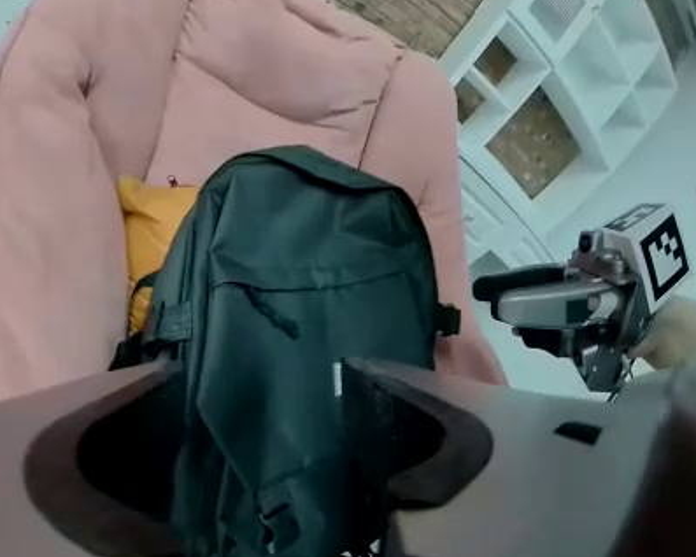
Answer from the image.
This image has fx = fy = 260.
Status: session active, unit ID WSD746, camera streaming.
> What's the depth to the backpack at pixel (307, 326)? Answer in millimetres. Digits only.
238
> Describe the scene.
A dark backpack rests on a pink upholstered armchair, with a yellow cushion partly hidden behind it. A white shelving unit stands in the background. Gripper jaws frame the bottom of the view, and another gripper with a black-and-white marker is on the right.
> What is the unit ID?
The unit ID is WSD746.
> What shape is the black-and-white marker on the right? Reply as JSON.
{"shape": "square"}
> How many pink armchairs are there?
Just one.
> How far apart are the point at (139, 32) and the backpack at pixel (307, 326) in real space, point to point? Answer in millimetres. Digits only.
333
